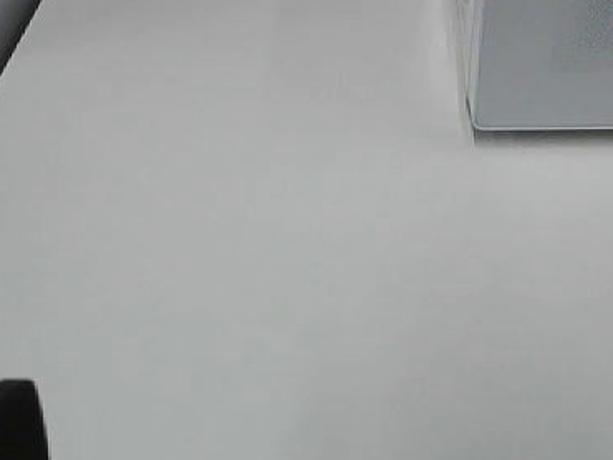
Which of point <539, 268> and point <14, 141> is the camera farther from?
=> point <14, 141>
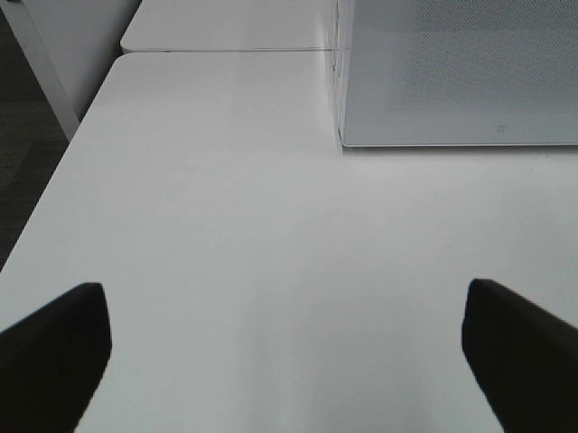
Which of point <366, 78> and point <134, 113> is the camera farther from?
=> point <134, 113>
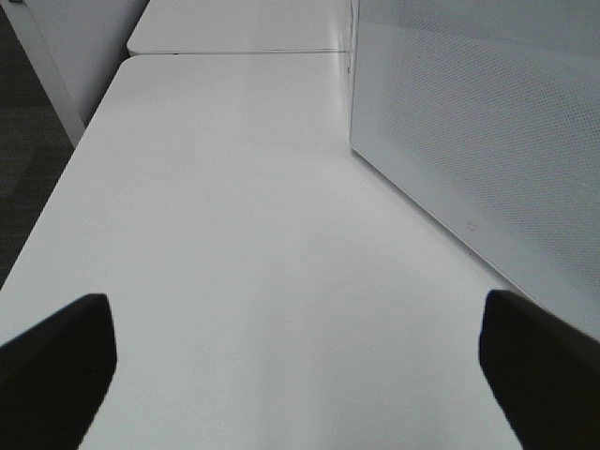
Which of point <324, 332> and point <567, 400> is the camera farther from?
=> point <324, 332>
